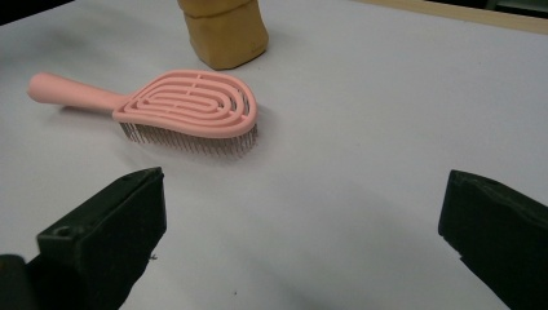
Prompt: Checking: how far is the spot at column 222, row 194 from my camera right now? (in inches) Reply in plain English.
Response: The spot at column 222, row 194 has a depth from the camera of 7.6 in.

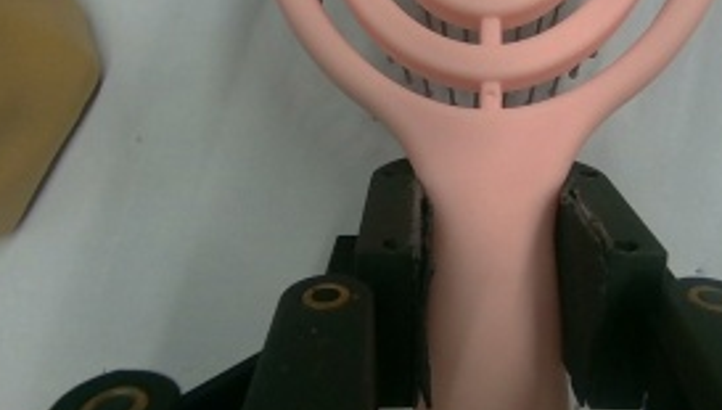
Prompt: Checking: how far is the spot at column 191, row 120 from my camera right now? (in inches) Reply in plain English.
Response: The spot at column 191, row 120 has a depth from the camera of 5.4 in.

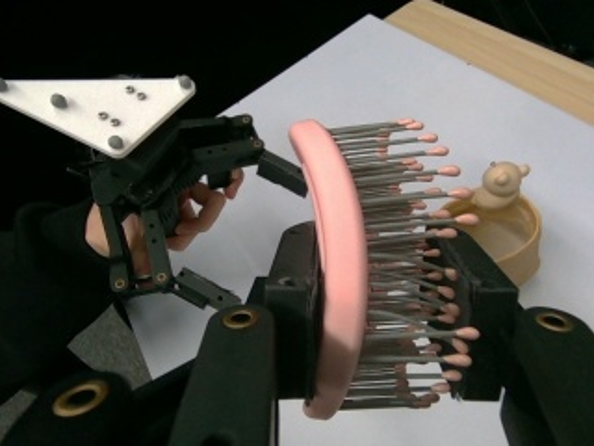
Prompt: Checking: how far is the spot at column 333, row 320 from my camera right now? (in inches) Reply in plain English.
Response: The spot at column 333, row 320 has a depth from the camera of 2.9 in.

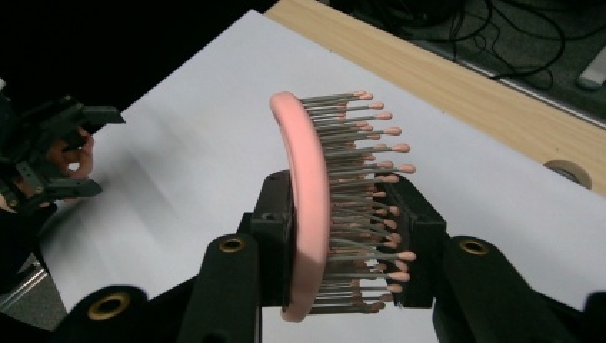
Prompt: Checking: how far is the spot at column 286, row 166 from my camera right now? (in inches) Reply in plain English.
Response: The spot at column 286, row 166 has a depth from the camera of 16.0 in.

